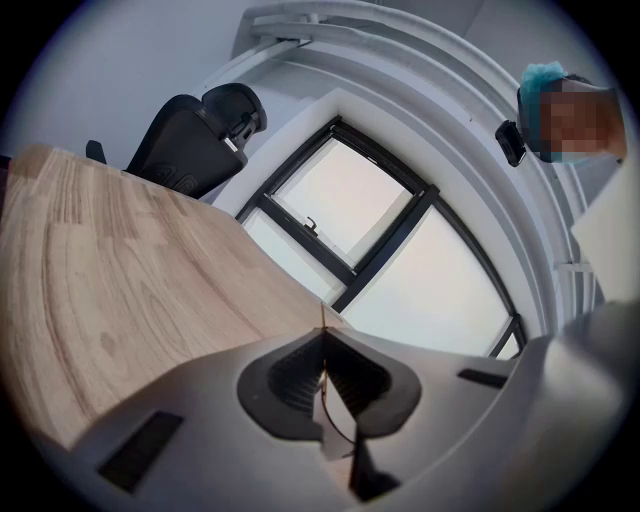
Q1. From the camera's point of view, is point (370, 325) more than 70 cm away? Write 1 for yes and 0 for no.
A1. 1

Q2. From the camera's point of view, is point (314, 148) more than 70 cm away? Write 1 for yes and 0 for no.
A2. 1

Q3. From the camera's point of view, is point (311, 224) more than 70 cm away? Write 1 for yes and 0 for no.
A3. 1

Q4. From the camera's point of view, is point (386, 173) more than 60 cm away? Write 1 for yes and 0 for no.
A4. 1

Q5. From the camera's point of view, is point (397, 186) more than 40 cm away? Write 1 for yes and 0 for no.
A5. 1

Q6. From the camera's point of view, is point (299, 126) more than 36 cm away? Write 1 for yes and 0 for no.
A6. 1

